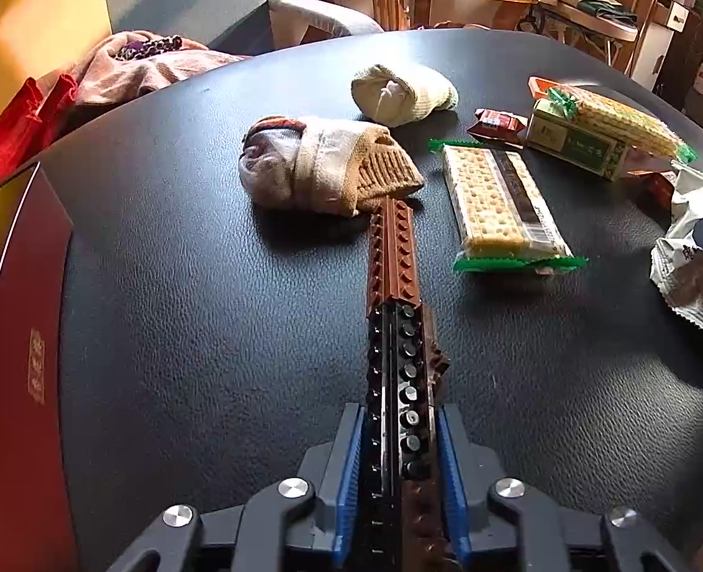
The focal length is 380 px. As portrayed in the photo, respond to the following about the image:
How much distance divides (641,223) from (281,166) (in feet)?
0.711

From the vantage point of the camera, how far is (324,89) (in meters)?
0.301

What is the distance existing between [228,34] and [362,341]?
90.9 centimetres

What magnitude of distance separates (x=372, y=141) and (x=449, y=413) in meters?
0.142

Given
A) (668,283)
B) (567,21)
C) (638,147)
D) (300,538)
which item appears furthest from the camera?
(567,21)

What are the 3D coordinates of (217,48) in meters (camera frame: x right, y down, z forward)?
(-0.335, -0.565, 0.745)

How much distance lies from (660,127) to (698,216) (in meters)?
0.103

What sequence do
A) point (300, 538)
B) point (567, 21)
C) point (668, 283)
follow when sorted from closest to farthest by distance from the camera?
point (300, 538), point (668, 283), point (567, 21)

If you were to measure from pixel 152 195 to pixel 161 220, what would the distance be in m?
0.032

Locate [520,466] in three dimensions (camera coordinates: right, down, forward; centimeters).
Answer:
(5.8, 6.3, 11.3)

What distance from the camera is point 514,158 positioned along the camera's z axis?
0.646 ft

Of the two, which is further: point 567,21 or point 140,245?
point 567,21

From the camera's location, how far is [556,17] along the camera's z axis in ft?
3.606

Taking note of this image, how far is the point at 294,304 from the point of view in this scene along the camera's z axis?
0.163m

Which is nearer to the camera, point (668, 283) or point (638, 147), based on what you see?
point (668, 283)

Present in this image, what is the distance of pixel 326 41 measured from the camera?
399 millimetres

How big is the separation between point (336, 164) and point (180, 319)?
10.2cm

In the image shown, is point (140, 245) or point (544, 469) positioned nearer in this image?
point (544, 469)

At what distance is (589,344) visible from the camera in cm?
14.1

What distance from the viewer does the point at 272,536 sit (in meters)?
0.061

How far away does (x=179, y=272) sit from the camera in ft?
0.586

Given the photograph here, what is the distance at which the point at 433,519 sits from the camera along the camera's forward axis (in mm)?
81

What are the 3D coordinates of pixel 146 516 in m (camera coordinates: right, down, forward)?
(-0.080, 0.082, 0.108)
